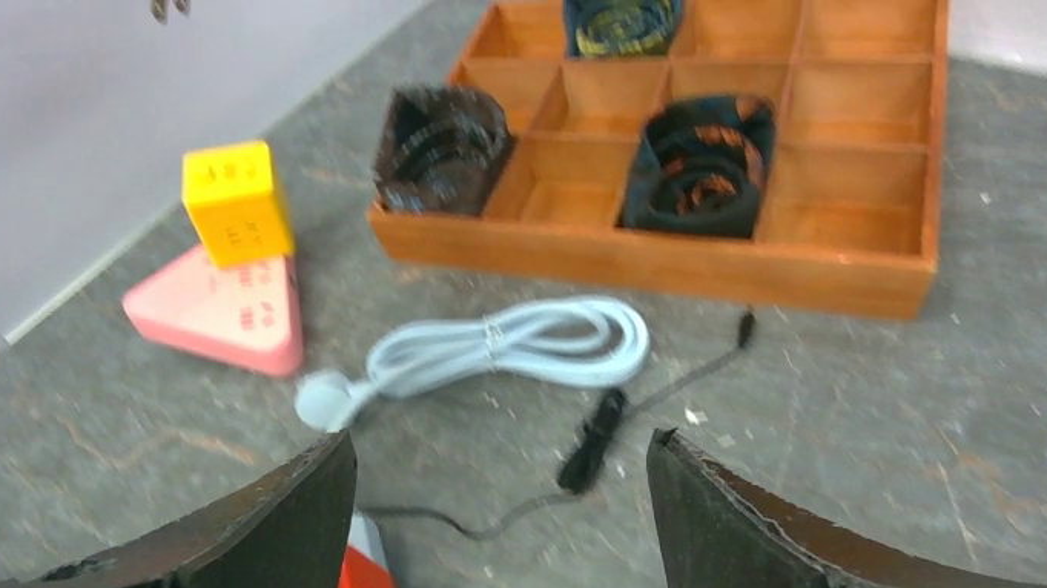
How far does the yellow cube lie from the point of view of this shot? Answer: 44 centimetres
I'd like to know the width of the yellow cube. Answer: 6 centimetres
